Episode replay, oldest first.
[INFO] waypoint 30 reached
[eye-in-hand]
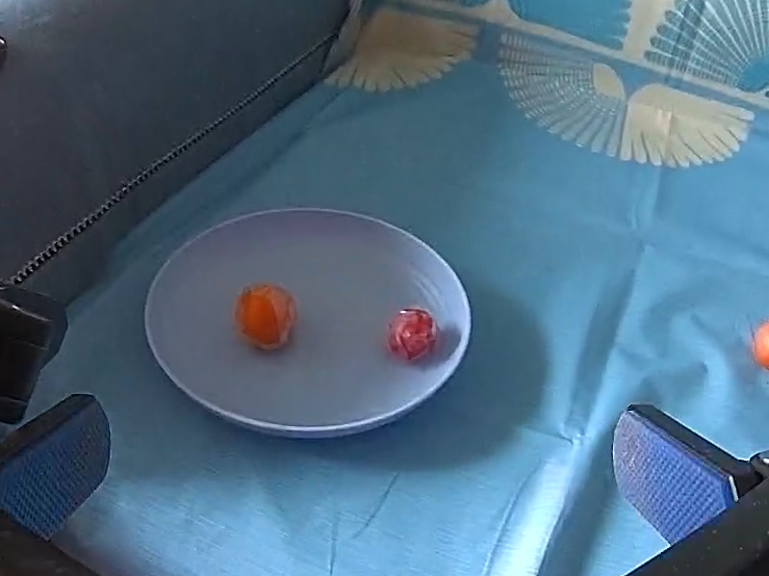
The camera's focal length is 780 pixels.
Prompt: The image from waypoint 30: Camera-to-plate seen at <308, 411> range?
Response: It's roughly 0.430 metres from the lens.

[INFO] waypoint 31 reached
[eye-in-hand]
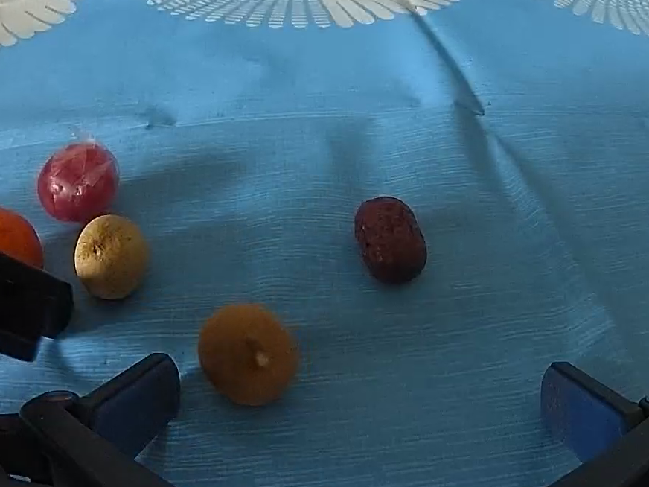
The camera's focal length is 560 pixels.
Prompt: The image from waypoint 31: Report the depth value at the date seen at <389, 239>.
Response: I'd estimate 0.177 metres.

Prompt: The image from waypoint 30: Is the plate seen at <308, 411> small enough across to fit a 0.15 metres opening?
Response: No.

